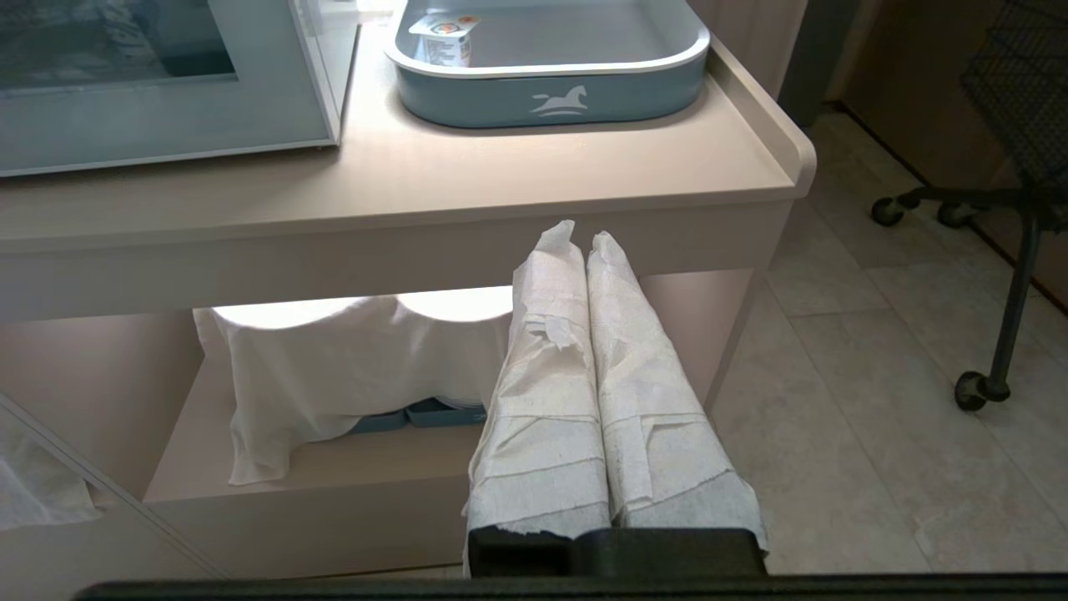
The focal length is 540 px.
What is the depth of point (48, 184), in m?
0.49
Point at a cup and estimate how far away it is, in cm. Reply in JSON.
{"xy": [446, 37], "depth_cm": 55.8}
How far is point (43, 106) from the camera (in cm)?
44.9
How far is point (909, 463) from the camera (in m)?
1.26
